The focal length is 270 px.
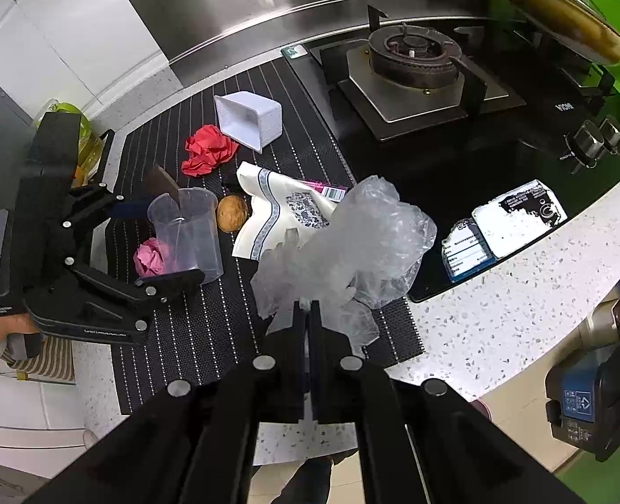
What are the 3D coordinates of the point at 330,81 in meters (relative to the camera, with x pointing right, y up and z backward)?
(0.025, 0.202, -0.277)

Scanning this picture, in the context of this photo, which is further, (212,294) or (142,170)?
(142,170)

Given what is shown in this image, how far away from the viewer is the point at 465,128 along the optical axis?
22.8 centimetres

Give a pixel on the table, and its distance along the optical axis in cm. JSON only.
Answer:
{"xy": [502, 302], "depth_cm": 17.7}

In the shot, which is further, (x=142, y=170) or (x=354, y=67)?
(x=142, y=170)

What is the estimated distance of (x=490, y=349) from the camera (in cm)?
16.8

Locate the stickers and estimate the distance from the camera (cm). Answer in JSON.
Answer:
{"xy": [506, 226], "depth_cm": 18.8}

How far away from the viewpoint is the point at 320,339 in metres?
0.094

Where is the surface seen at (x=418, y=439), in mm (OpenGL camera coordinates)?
(32, -54, -60)

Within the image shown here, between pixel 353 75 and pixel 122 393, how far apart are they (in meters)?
0.455

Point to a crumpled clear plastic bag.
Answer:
(347, 240)

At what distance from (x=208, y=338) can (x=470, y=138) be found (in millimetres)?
315

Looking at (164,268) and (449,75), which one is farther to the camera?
(449,75)

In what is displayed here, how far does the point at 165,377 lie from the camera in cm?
21.1

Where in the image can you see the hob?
(564, 108)

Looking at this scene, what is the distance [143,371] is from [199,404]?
21.3 cm

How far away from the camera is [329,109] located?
0.276 m

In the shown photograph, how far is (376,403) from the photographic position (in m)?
0.062

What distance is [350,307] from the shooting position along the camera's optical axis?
129mm

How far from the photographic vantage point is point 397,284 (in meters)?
0.128

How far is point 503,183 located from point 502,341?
0.142m
